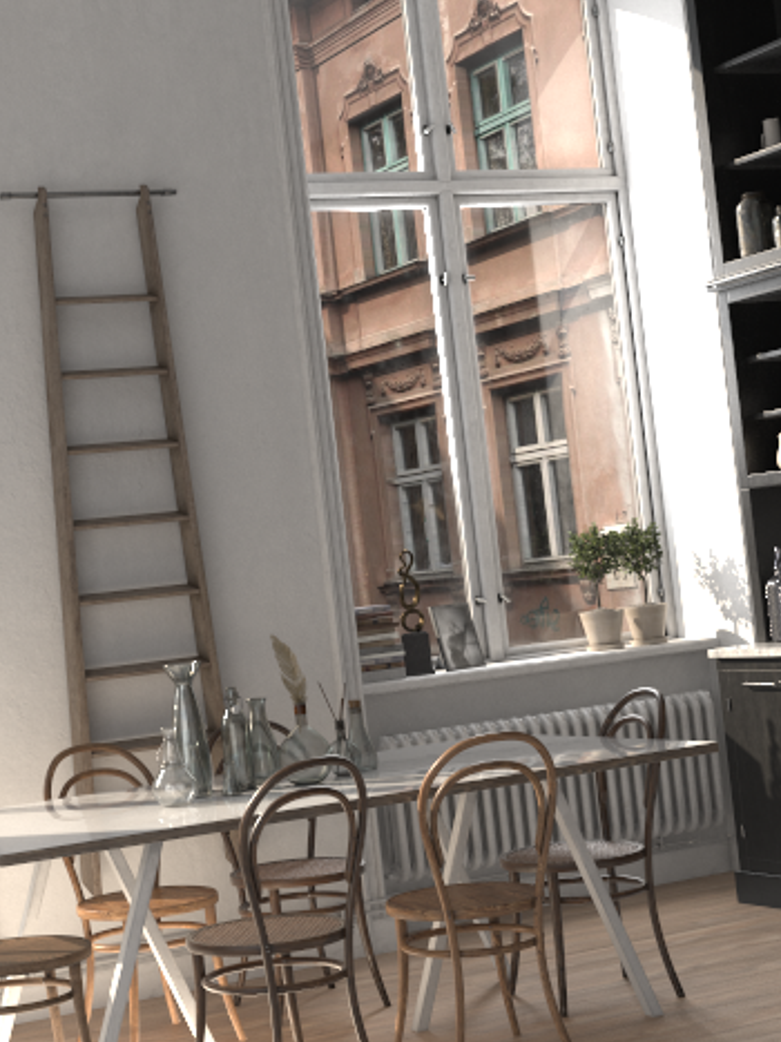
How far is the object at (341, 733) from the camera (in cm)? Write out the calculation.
Edge pixels: (318, 681), (363, 773)
Real span ≈ 30.3 cm
Span in pixels = √((363 − 318)² + (773 − 681)²) = 102 px
Focal length ≈ 1980 px
Depth = focal length × real span ÷ span in pixels = 1980 × 30.3 ÷ 102 = 588.2 cm
